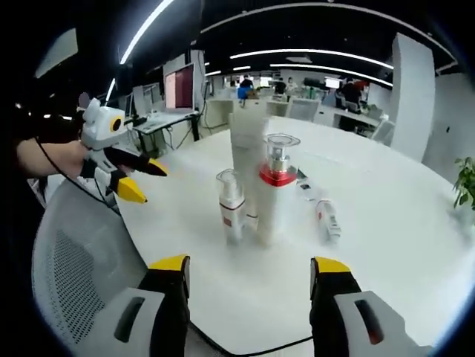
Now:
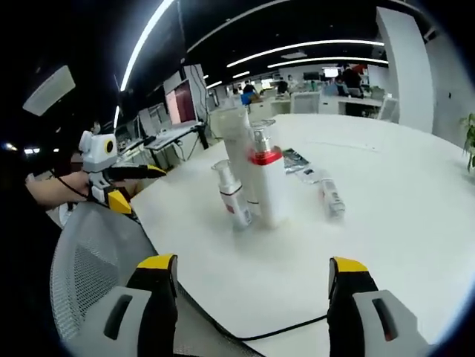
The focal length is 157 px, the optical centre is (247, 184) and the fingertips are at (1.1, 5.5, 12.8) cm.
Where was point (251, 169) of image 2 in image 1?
[260, 186]
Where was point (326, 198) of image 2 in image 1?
[323, 220]
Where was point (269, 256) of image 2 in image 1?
[264, 275]
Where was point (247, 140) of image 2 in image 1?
[262, 154]
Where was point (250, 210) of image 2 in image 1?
[246, 224]
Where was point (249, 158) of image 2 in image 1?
[260, 174]
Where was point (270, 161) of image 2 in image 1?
[285, 183]
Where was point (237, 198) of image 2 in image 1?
[237, 213]
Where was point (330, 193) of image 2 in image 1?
[328, 216]
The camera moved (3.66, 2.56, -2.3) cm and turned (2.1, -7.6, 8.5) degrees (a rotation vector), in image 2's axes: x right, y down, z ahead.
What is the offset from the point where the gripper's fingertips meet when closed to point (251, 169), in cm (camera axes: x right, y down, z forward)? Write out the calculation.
Match in image 1: (260, 186)
Lens distortion: small
Without the rotation = (260, 186) rotated by (-2.1, 7.6, -8.5) degrees = (282, 188)
Shift in x = 282 − 251 = 31 px
Pixels from centre = 282 − 247 = 35 px
Depth = (focal length × move right − pixels from centre × move ahead) / shift = (157 × 3.66 − 35 × (-2.3)) / 31 = (574.62 − (-80.5)) / 31 = 655.12 / 31 = 21.1 cm
Right of the camera ≈ 0.7 cm
Down from the camera ≈ -2.0 cm
Offset = (right, down, depth) − fingertips = (0.7, -2.0, 21.1) − (1.1, 5.5, 12.8) = (-0.4, -7.5, 8.3) cm
Is that point where the fingertips would close? no
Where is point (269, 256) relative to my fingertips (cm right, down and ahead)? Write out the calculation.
Match in image 1: (264, 275)
Lens distortion: large, but it mostly cancels out here
Without the rotation = (264, 275) rotated by (-2.1, 7.6, -8.5) degrees = (301, 280)
Shift in x = 301 − 269 = 32 px
Pixels from centre = 301 − 247 = 54 px
Depth = (focal length × move right − pixels from centre × move ahead) / shift = (157 × 3.66 − 54 × (-2.3)) / 32 = (574.62 − (-124.2)) / 32 = 698.82 / 32 = 21.8 cm
Right of the camera ≈ 3.4 cm
Down from the camera ≈ 10.8 cm
Offset = (right, down, depth) − fingertips = (3.4, 10.8, 21.8) − (1.1, 5.5, 12.8) = (2.3, 5.3, 9.0) cm
Is that point where the fingertips would close? no
